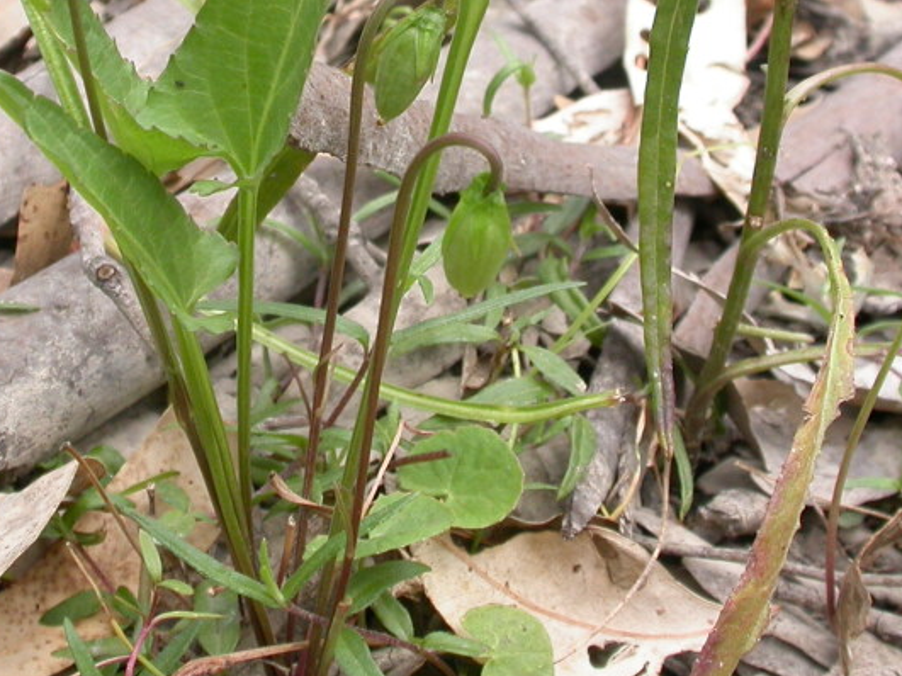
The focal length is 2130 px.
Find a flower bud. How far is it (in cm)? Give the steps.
Pixel: (478, 238)
Edges: (466, 298), (488, 174)
Apparent span = √((488 − 466)² + (298 − 174)²) = 126 px
True span ≈ 1.5 cm
Depth = focal length × true span ÷ apparent span = 2130 × 1.5 ÷ 126 = 25.4 cm
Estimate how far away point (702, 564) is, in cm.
30.5
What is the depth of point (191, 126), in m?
0.245
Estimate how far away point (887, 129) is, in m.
0.363
